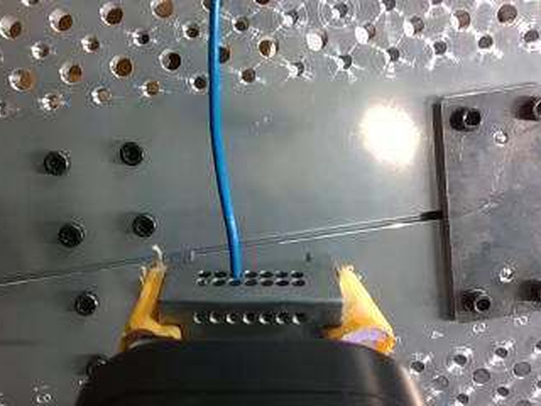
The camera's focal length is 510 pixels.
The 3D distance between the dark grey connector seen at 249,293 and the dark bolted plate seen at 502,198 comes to 15.6cm.
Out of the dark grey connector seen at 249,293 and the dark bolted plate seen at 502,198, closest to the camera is the dark grey connector.
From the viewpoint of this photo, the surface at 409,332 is 23.7cm away.
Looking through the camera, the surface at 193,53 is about 20.7cm away.
